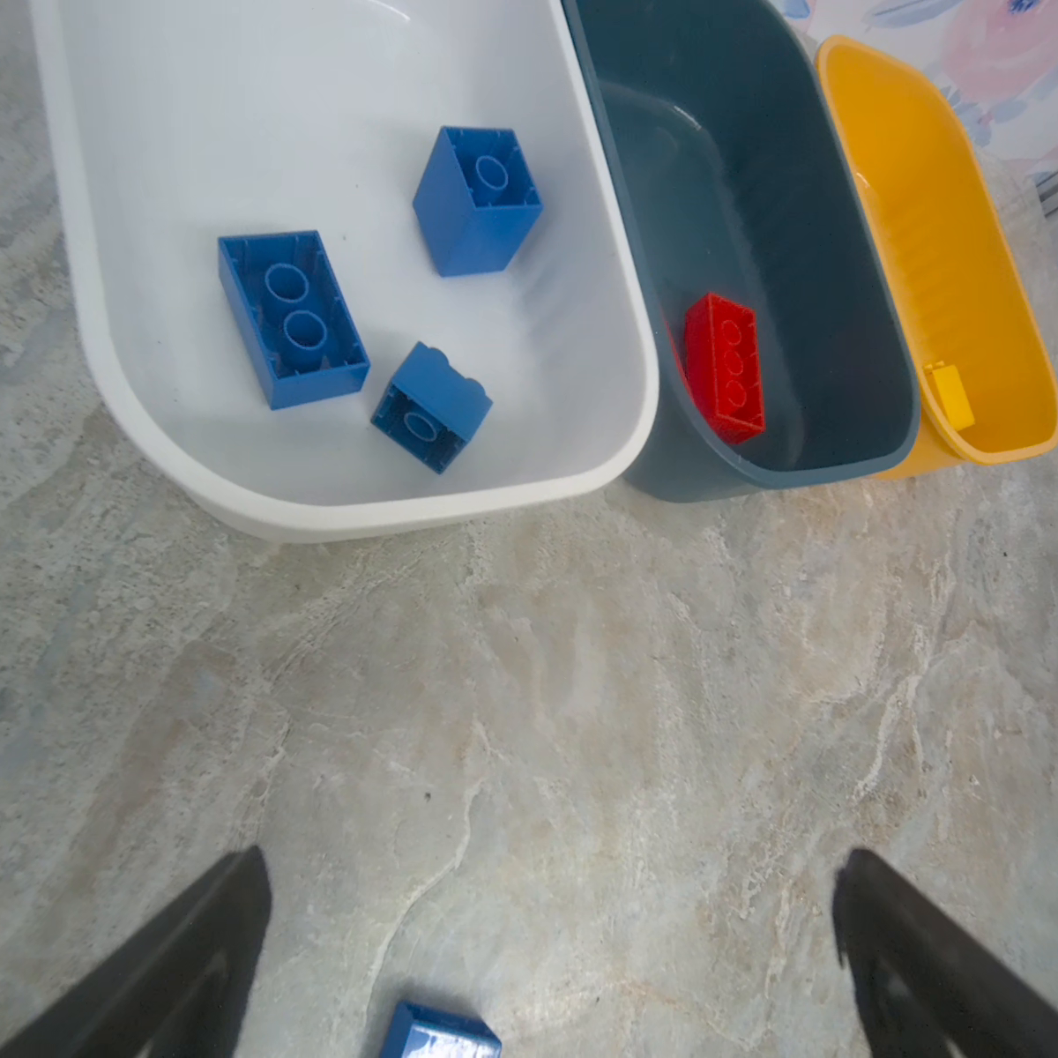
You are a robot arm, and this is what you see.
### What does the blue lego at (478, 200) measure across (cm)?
Around 4.7cm across.

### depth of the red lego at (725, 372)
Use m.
0.292m from the camera.

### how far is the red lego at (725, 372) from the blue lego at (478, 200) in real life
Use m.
That's roughly 0.138m.

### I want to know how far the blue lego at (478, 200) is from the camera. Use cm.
The camera is 22.4cm from the blue lego at (478, 200).

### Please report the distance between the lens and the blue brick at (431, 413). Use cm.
20.0cm.

